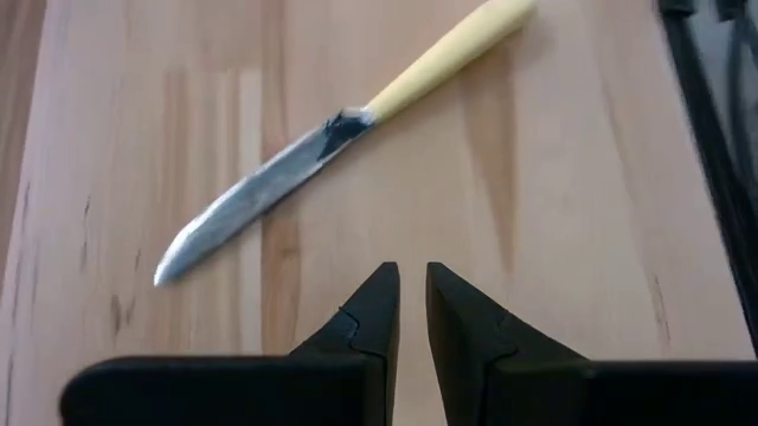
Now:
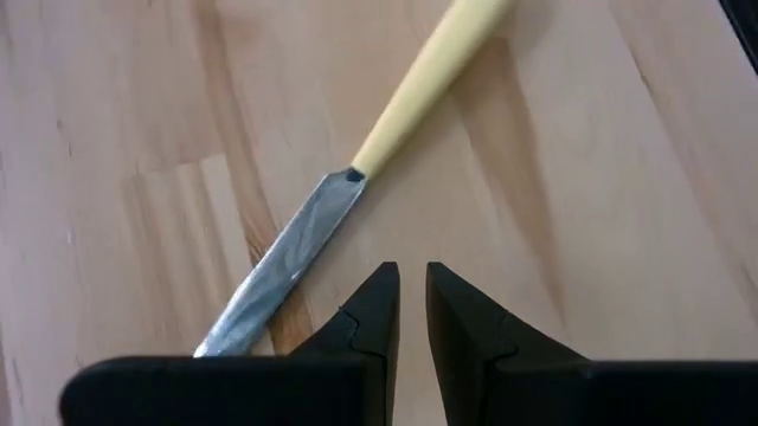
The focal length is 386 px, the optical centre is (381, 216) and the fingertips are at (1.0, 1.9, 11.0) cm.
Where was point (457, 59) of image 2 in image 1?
[477, 46]
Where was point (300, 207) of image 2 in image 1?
[312, 129]
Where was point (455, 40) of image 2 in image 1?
[482, 28]
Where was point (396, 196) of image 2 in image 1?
[392, 145]
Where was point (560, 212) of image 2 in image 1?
[524, 200]
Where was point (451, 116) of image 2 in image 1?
[453, 97]
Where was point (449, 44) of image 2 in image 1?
[476, 30]
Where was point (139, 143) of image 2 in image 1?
[190, 44]
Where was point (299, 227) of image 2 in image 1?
[308, 144]
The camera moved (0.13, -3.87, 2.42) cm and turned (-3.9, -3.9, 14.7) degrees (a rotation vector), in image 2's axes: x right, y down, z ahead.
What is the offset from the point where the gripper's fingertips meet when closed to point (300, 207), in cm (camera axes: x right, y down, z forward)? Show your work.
Same point in image 1: (312, 129)
Lens distortion: small
Without the rotation = (312, 129) rotated by (3.9, 3.9, -14.7) degrees = (314, 120)
Disparity in y = 120 - 207 = -87 px
Pixels from centre = 120 - 216 = -96 px
Depth = (focal length · move down - pixels from centre · move ahead) / disparity = (386 · (-3.87) - (-96) · 2.42) / (-87) = (-1493.82 - (-232.32)) / (-87) = -1261.5 / (-87) = 14.5 cm
Right of the camera = (x - centre x) · depth / focal length = (300 - 381) · 14.5 / 386 = -3.0 cm
Down from the camera = (y - centre y) · depth / focal length = (207 - 216) · 14.5 / 386 = -0.3 cm
From the fingertips = (right, down, depth) - fingertips = (-3.0, -0.3, 14.5) - (1.0, 1.9, 11.0) = (-4.0, -2.2, 3.5) cm
If I closed now, would that point be between the fingertips? no
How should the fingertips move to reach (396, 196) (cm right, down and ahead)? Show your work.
Same point in image 1: (392, 145)
Lens distortion: small
Without the rotation = (392, 145) rotated by (3.9, 3.9, -14.7) degrees = (396, 114)
Disparity in y = 114 - 196 = -82 px
Pixels from centre = 114 - 216 = -102 px
Depth = (focal length · move down - pixels from centre · move ahead) / disparity = (386 · (-3.87) - (-102) · 2.42) / (-82) = (-1493.82 - (-246.84)) / (-82) = -1246.98 / (-82) = 15.2 cm
Right of the camera = (x - centre x) · depth / focal length = (396 - 381) · 15.2 / 386 = 0.6 cm
Down from the camera = (y - centre y) · depth / focal length = (196 - 216) · 15.2 / 386 = -0.8 cm
From the fingertips = (right, down, depth) - fingertips = (0.6, -0.8, 15.2) - (1.0, 1.9, 11.0) = (-0.4, -2.7, 4.2) cm
If I closed now, would that point be between the fingertips? no
